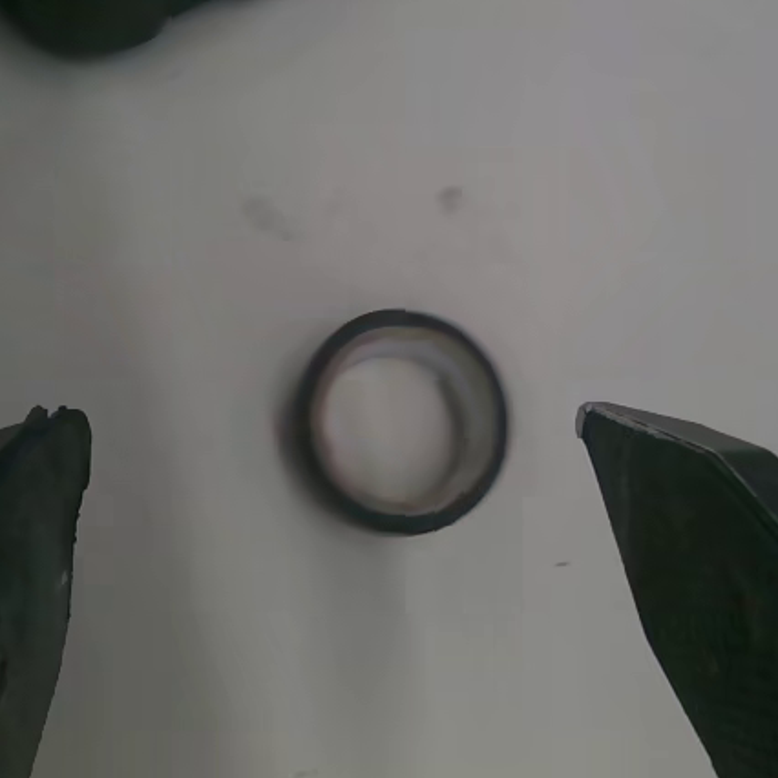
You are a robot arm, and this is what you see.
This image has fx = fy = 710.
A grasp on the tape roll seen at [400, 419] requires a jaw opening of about 5 cm.
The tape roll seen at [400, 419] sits 17 cm from the camera.
